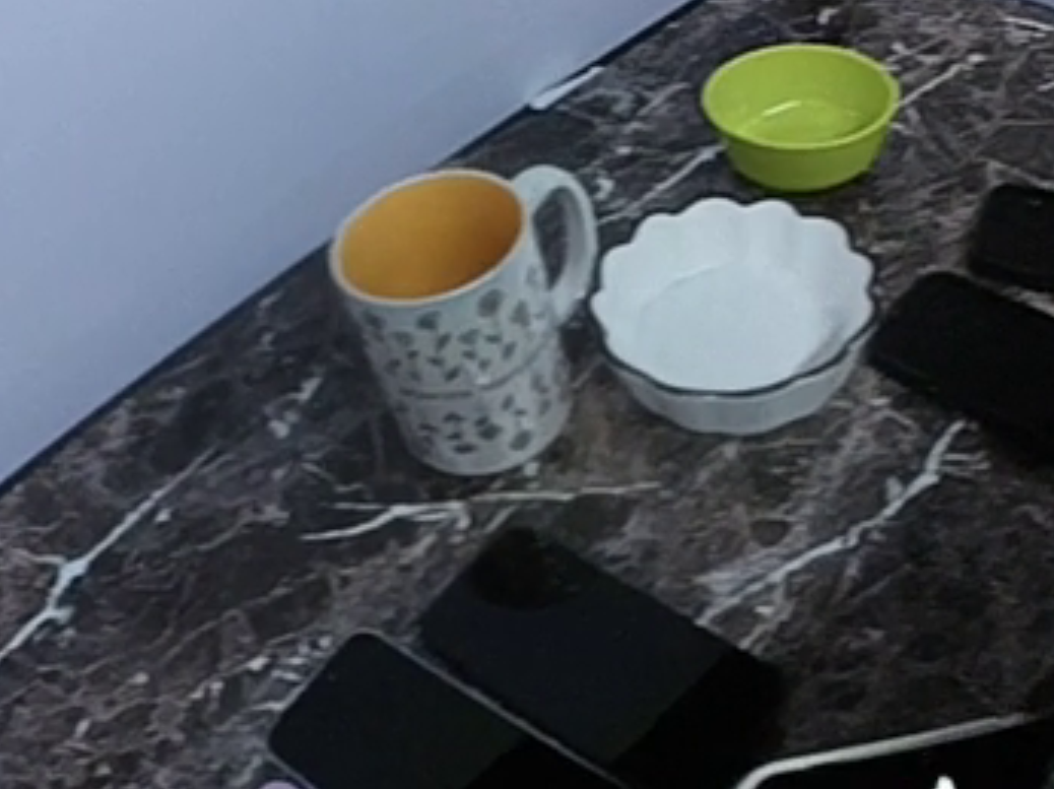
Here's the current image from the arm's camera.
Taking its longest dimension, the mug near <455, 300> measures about 137 millimeters.
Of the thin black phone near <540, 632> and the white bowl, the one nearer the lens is the thin black phone.
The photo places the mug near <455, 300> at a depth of 408 millimeters.
